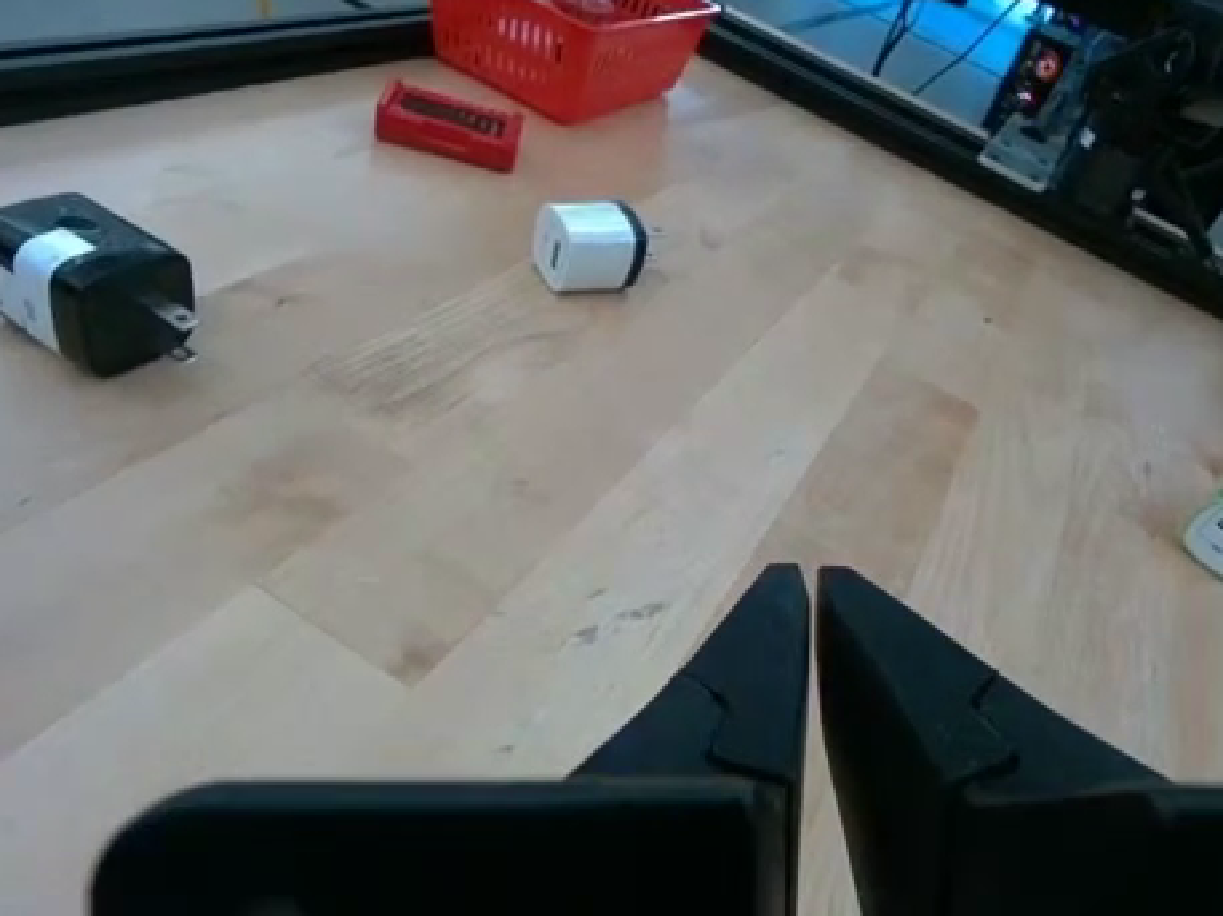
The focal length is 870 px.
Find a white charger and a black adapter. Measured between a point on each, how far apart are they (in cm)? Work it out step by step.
White charger: at (594, 236), depth ≈ 32.2 cm
Black adapter: at (84, 279), depth ≈ 21.1 cm
Difference across the image ≈ 11.5 cm
Depth difference = 32.2 - 21.1 = 11.1 cm
Distance = √(difference across the image² + depth difference²) = √(11.5² + 11.1²) = 16.0 cm
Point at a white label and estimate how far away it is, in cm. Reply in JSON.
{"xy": [17, 287], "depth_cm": 21.6}
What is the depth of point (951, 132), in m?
0.64
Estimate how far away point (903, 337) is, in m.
0.40
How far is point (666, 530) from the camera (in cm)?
25.7
